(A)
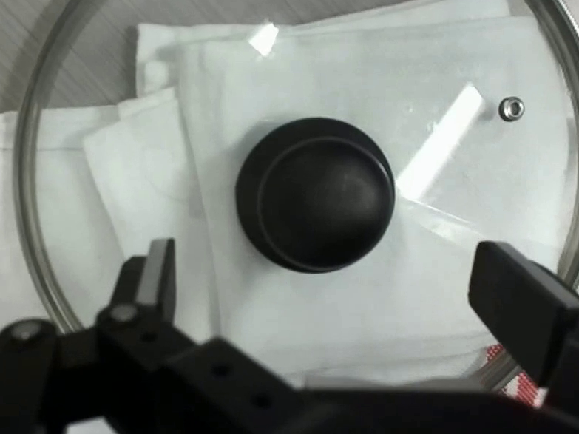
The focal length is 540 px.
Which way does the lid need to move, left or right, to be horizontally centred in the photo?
left
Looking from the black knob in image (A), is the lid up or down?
up
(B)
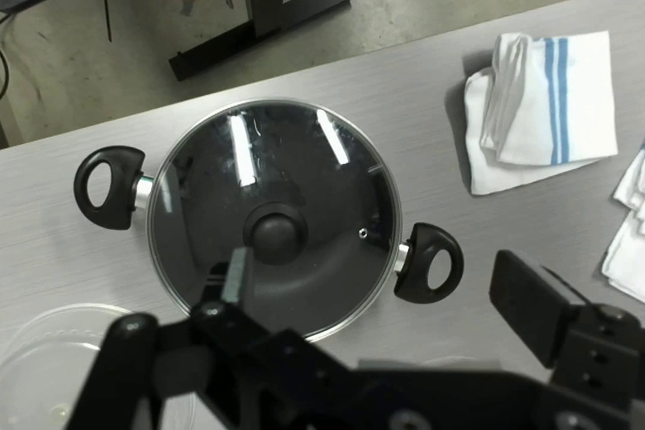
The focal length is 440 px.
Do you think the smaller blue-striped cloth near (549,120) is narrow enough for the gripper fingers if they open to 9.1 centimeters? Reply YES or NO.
NO
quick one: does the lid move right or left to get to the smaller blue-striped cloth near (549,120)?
right
